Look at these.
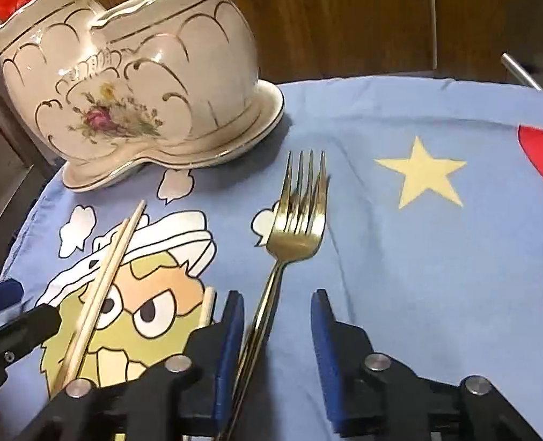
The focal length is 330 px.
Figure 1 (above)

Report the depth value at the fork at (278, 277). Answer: Its depth is about 14.9cm.
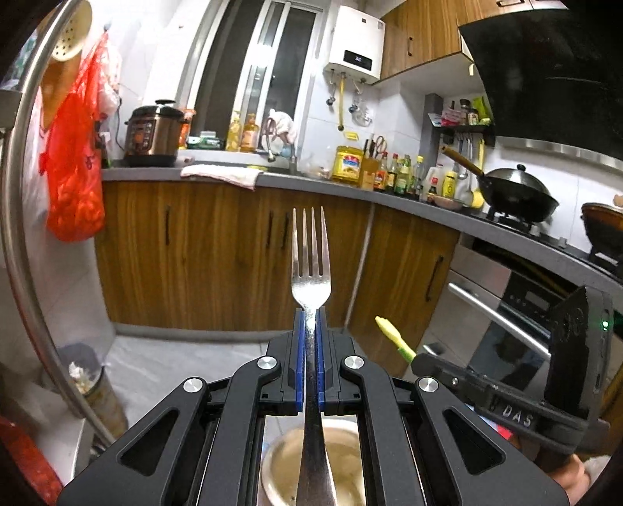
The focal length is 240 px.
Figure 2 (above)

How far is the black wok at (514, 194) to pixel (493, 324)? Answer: Around 43.4cm.
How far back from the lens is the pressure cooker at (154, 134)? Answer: I'd estimate 71.2cm.
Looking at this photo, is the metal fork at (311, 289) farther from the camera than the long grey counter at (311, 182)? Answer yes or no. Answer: no
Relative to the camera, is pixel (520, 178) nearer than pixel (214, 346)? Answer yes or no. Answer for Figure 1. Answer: no
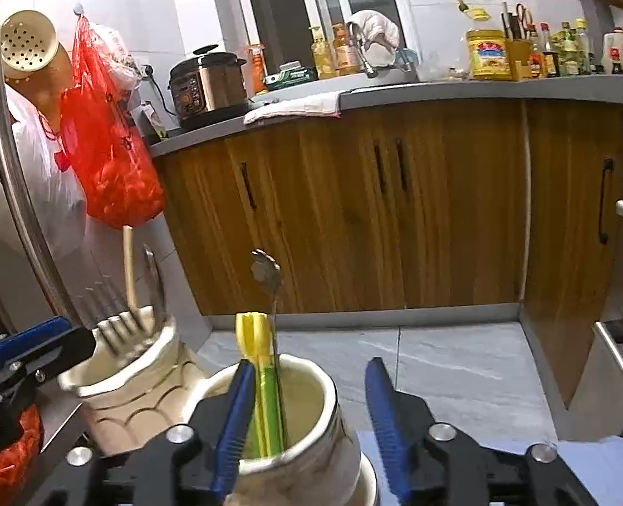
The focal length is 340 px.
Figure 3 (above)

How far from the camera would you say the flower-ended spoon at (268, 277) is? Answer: I'd estimate 19.2cm.
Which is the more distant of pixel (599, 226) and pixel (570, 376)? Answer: That would be pixel (570, 376).
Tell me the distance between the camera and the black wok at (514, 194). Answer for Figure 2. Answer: Its depth is about 55.2cm.
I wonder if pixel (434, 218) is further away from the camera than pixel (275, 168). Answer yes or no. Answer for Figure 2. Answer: no
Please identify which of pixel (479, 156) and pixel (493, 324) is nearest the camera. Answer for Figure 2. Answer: Pixel (493, 324) is in front.
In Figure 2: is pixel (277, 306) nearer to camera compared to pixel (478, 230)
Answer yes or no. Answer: no
